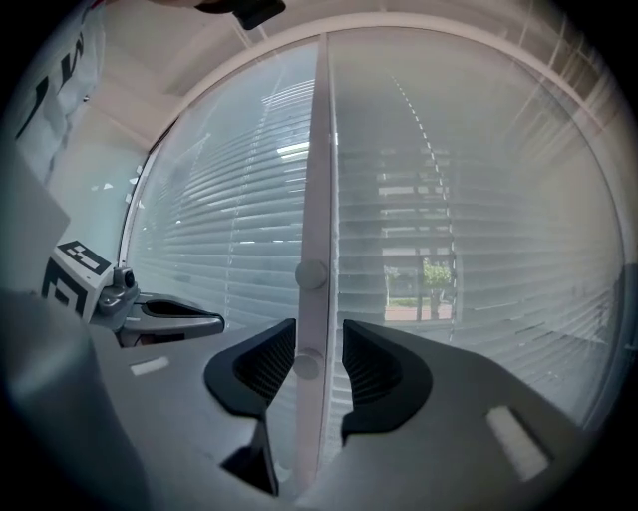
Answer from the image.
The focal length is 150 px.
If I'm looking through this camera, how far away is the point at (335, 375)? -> Around 0.137m.
